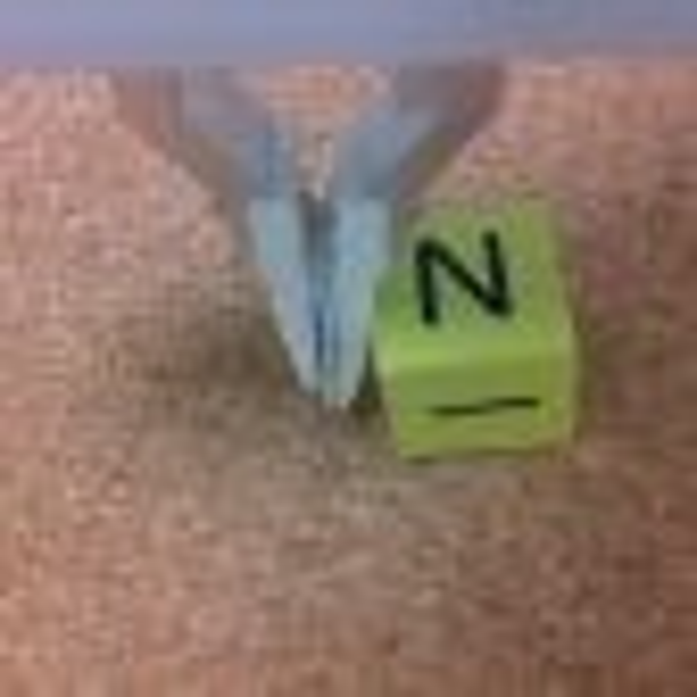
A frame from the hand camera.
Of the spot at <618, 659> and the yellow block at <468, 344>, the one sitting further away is the yellow block at <468, 344>.
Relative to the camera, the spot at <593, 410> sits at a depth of 7.0 in.
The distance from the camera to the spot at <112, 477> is 7.6 in.
